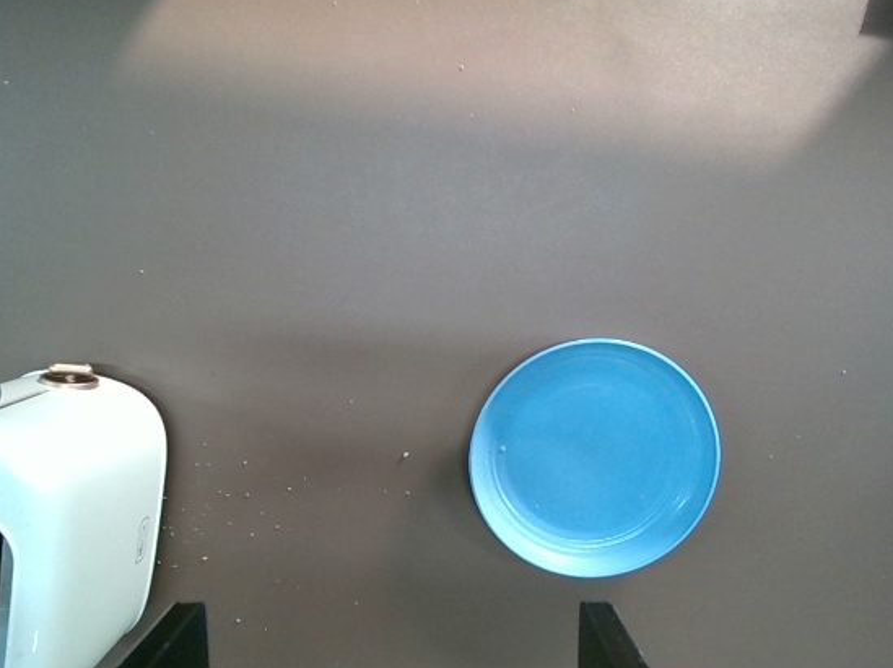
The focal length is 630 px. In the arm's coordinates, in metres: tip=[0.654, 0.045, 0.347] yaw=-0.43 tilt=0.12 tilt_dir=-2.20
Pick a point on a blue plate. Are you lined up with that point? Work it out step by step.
Blue plate: pixel (594, 451)
Spot straight below the gripper: (432, 364)
Offset right in the picture ≈ 0.132 m
Offset up in the picture ≈ -0.074 m
Picture right, in the arm's axes = (cos(yaw), sin(yaw)) = (cos(-0.43), sin(-0.43)) = (0.909, -0.417)
Picture up, in the arm's axes = (-sin(yaw), cos(yaw)) = (0.417, 0.909)
Move = offset right × picture right + offset up × picture up = 0.132 × (0.909, -0.417) + (-0.074) × (0.417, 0.909) = (0.089, -0.122) m
Goal = tip + move = (0.654, 0.045) + (0.089, -0.122) = (0.743, -0.077) m
Distance to move = √(0.089² + (-0.122)²) = 0.151 m
Lined up (within 0.02 m)? 0.151 ≥ 0.02, so no
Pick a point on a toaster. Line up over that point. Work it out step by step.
Toaster: pixel (36, 491)
Spot straight below the gripper: (432, 364)
Offset right in the picture ≈ -0.228 m
Offset up in the picture ≈ -0.042 m
Picture right, in the arm's axes = (cos(yaw), sin(yaw)) = (cos(-0.43), sin(-0.43)) = (0.909, -0.417)
Picture up, in the arm's axes = (-sin(yaw), cos(yaw)) = (0.417, 0.909)
Move = offset right × picture right + offset up × picture up = -0.228 × (0.909, -0.417) + (-0.042) × (0.417, 0.909) = (-0.225, 0.057) m
Goal = tip + move = (0.654, 0.045) + (-0.225, 0.057) = (0.429, 0.102) m
Distance to move = √((-0.225)² + 0.057²) = 0.232 m
Lined up to begin with (within 0.02 m)? 0.232 ≥ 0.02, so no
